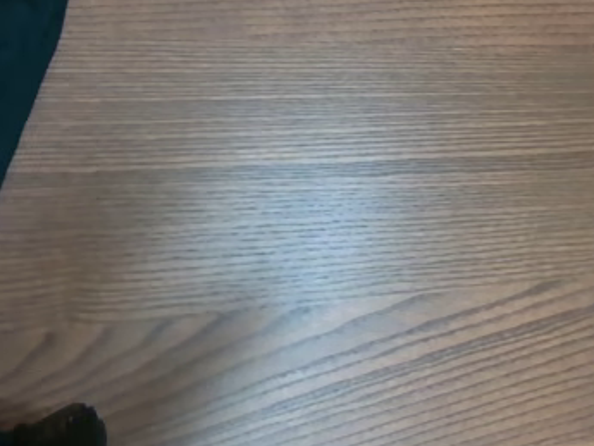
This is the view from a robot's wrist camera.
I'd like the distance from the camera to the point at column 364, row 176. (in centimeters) 37.4 centimeters.
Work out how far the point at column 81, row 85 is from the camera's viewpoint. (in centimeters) 35.1 centimeters.
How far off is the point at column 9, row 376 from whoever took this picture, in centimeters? 33.1 centimeters.
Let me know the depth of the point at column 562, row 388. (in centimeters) 38.5 centimeters.
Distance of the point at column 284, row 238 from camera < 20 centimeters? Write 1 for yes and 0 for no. 0
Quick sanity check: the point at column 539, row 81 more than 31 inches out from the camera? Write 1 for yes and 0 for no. 0
